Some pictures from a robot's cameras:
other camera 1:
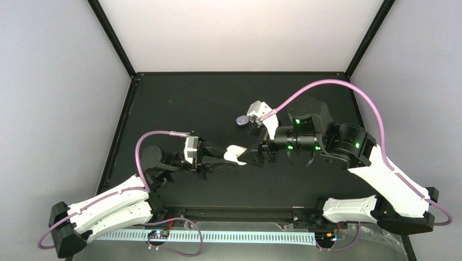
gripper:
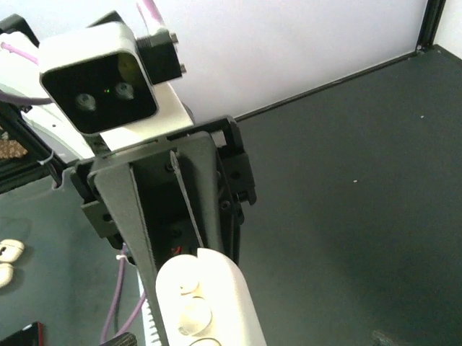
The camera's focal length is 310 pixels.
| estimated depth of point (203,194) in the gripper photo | 16.0 cm |
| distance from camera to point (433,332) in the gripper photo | 40.9 cm |
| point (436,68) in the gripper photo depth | 72.3 cm |
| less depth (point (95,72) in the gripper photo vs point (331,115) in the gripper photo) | Point (95,72) in the gripper photo |
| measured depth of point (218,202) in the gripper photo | 16.5 cm |
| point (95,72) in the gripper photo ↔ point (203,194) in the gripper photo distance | 7.4 cm |
